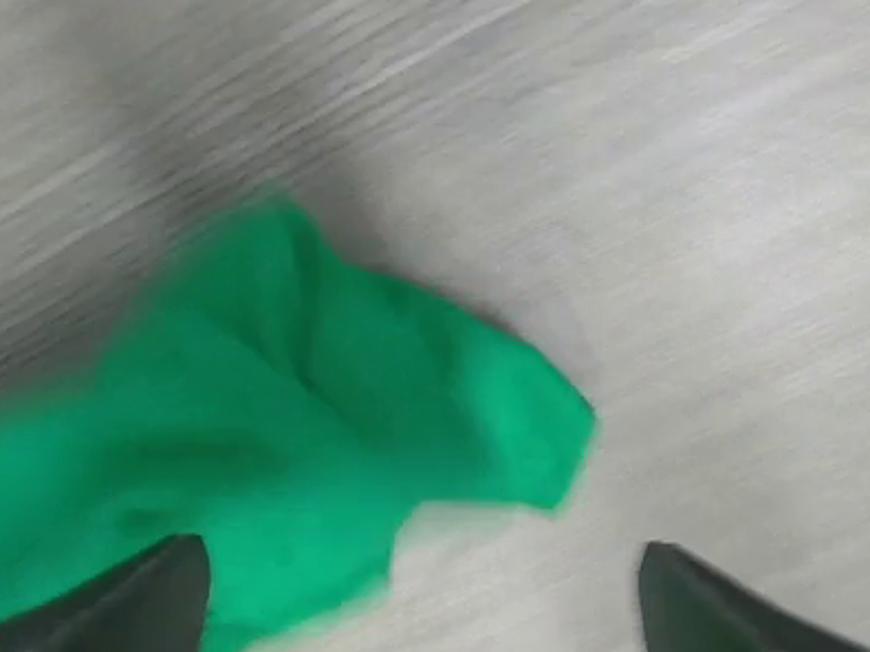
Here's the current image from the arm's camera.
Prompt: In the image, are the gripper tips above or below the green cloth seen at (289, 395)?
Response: In the image, the gripper tips are below the green cloth seen at (289, 395).

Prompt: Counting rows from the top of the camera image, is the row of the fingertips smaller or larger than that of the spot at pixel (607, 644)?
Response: The row number is smaller for the fingertips.

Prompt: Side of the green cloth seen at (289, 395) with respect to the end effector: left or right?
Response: Left.

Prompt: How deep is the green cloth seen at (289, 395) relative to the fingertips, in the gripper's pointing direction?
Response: Looks like 8.5 cm.

